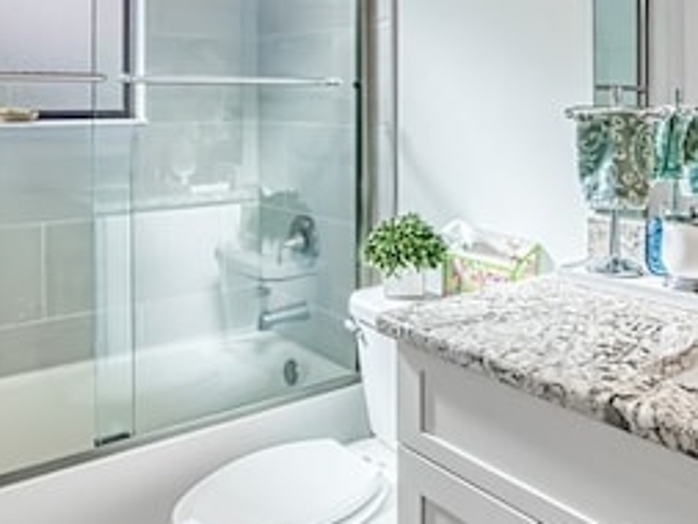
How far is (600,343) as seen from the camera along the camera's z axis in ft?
3.48

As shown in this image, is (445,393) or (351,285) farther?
(351,285)

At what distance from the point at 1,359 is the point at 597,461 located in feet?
6.49

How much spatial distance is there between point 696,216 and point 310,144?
1.41 m

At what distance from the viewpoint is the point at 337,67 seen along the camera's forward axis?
231 cm

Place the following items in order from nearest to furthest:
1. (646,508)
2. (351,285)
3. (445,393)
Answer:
(646,508) → (445,393) → (351,285)

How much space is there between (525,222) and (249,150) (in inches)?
48.2

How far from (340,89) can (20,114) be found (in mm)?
921

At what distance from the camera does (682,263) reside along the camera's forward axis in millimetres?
1244

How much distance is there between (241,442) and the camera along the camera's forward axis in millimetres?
2112

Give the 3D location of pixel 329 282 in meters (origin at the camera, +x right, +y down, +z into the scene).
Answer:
(-0.05, 0.05, 2.45)

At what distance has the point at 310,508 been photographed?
62.3 inches

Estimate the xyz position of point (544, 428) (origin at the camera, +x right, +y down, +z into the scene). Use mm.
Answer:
(237, 196, 960)

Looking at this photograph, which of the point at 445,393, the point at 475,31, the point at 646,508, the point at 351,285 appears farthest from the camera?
the point at 351,285

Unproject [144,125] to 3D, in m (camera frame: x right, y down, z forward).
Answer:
(-0.63, -0.43, 2.51)

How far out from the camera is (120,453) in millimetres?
1954

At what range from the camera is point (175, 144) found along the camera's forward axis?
258 cm

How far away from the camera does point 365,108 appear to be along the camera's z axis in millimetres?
2236

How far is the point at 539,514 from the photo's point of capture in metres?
0.98

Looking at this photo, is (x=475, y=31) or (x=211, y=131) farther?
(x=211, y=131)

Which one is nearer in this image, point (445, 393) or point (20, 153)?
point (445, 393)

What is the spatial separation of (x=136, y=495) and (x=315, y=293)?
2.60ft

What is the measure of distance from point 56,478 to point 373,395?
0.71m
